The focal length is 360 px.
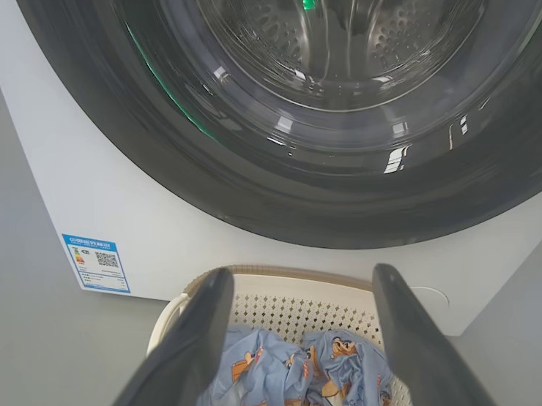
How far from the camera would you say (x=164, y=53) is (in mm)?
312

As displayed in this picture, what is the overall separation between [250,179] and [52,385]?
1.189ft

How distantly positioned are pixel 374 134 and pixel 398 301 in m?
0.293

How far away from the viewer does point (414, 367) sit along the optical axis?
7.8 centimetres

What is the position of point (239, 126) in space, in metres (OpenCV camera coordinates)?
(-0.028, -0.070, 0.343)

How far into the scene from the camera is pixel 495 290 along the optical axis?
1.546ft

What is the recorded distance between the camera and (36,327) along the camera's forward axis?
0.516m

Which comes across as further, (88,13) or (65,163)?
(65,163)

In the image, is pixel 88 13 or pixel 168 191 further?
pixel 168 191

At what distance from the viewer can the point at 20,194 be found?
0.711 metres

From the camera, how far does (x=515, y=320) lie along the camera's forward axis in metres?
0.610

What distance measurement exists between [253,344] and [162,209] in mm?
181

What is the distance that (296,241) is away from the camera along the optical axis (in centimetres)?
38.6

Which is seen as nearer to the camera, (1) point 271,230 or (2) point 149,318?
(1) point 271,230

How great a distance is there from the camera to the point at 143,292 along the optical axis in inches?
20.87

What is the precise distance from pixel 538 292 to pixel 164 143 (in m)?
0.741

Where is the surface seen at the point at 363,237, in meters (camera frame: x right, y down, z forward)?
(0.095, 0.036, 0.370)

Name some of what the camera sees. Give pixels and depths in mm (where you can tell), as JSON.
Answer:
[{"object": "basket", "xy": [285, 301], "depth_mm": 488}, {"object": "glass door", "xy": [357, 177]}]
